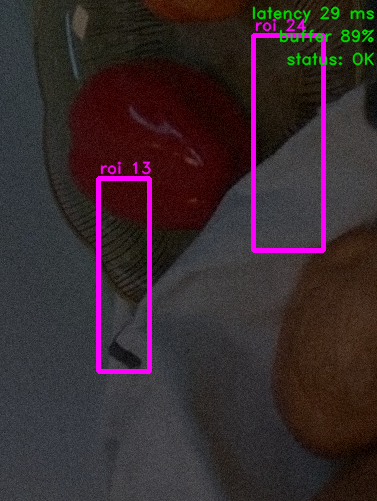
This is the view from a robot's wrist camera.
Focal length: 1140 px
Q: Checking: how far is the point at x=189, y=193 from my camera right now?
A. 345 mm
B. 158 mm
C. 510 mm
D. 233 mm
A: C
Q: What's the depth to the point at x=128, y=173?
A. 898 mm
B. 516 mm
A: B
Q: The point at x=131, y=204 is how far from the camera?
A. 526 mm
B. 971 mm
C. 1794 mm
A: A
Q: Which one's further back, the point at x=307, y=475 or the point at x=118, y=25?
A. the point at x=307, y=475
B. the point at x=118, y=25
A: B
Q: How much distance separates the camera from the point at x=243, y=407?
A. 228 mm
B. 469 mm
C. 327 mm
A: B
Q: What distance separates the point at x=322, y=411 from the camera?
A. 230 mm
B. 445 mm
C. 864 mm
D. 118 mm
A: B
